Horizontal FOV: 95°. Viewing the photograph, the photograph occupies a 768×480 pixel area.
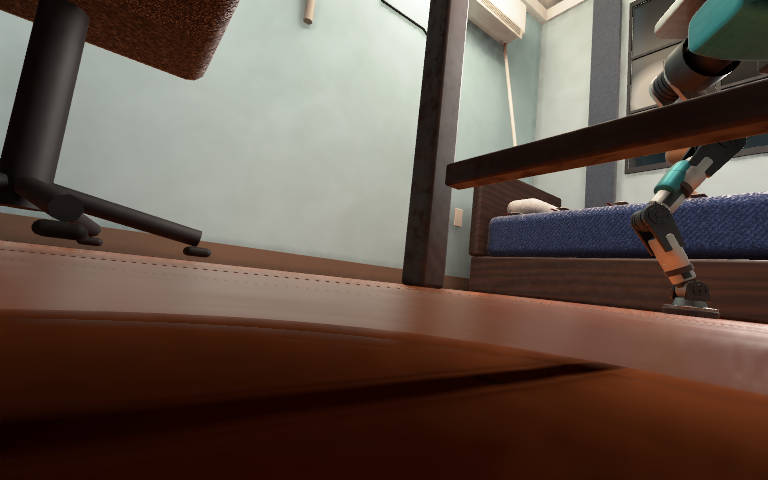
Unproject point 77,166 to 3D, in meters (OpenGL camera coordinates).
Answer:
(-1.142, 0.274, -1.321)

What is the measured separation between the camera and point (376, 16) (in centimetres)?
217.9

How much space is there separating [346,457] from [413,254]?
21.30 inches

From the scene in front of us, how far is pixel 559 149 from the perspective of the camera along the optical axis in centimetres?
46.0

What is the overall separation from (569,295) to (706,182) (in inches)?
53.42

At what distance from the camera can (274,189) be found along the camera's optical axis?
1.77 metres

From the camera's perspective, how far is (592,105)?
9.175ft

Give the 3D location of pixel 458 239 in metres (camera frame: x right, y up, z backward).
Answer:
(0.539, 0.004, -2.567)

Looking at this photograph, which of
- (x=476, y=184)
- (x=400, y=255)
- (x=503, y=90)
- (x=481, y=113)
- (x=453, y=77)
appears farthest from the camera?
(x=503, y=90)

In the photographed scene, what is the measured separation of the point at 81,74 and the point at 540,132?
10.369 ft

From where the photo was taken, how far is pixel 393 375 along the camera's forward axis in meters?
0.20

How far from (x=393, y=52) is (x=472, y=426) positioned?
96.90 inches

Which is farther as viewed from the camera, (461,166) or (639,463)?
(461,166)

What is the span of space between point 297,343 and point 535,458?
18.7 centimetres

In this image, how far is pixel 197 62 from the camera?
2.849 ft

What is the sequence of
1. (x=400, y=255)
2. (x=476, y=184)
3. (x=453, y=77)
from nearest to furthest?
(x=476, y=184) < (x=453, y=77) < (x=400, y=255)

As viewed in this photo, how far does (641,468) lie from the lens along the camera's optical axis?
0.12 metres

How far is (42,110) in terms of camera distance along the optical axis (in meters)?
0.60

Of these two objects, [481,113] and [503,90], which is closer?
[481,113]

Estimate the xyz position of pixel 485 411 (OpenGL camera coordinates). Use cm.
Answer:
(4.6, -7.7, -15.9)

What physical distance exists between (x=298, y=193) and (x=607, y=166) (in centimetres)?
227.1

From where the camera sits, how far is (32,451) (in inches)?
3.57

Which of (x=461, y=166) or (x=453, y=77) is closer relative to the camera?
(x=461, y=166)
